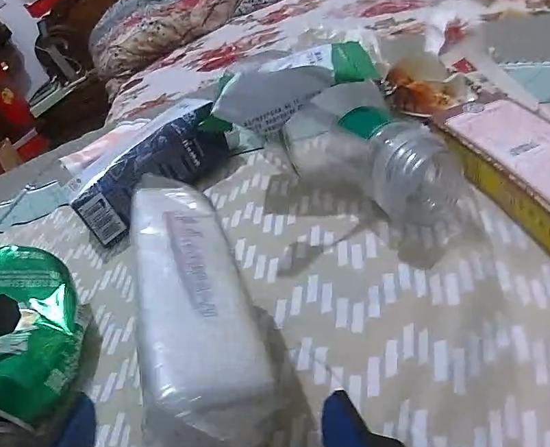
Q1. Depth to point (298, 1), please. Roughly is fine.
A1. 122 cm

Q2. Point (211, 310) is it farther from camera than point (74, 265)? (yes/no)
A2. no

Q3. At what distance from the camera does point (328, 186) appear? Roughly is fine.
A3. 25 cm

